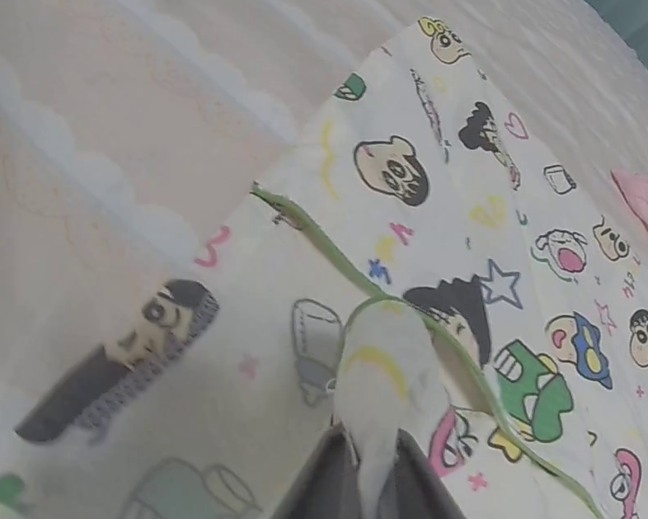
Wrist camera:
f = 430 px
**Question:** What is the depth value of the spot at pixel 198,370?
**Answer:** 12.5 cm

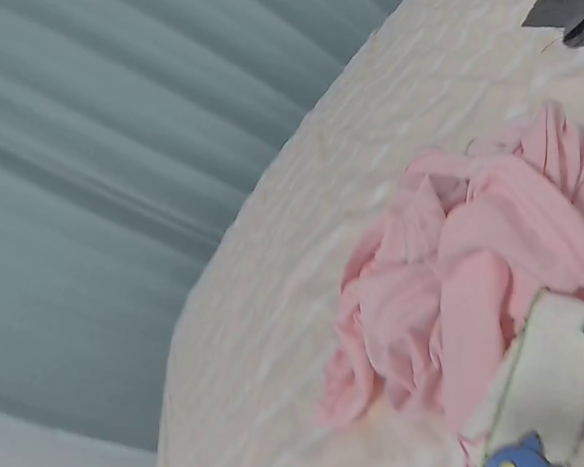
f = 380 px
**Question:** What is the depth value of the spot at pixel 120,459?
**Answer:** 218.9 cm

